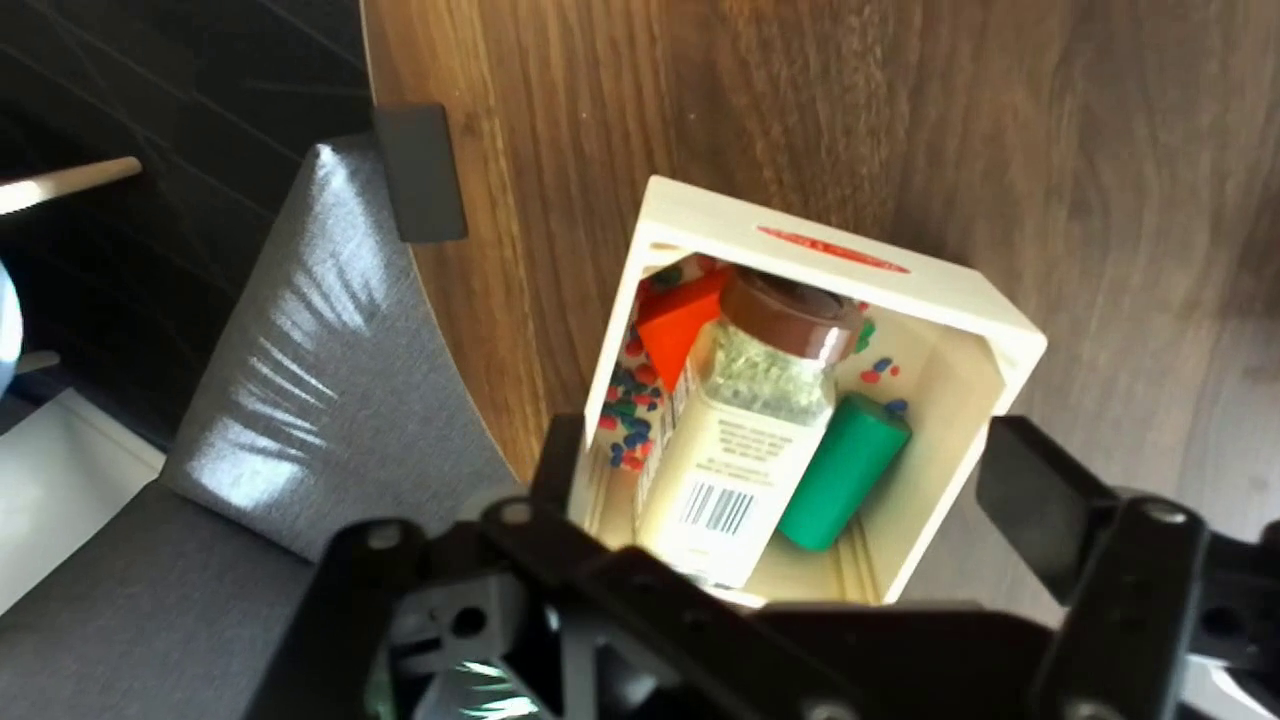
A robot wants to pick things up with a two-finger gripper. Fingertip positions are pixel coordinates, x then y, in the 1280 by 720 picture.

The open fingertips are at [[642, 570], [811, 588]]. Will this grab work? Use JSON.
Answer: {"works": false, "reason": "slips"}

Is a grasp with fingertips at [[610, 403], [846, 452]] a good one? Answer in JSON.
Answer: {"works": true}

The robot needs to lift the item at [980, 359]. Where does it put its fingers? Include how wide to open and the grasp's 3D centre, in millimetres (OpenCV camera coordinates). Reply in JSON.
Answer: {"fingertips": [[647, 377], [846, 387]], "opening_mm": 68, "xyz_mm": [35, 7, 252]}

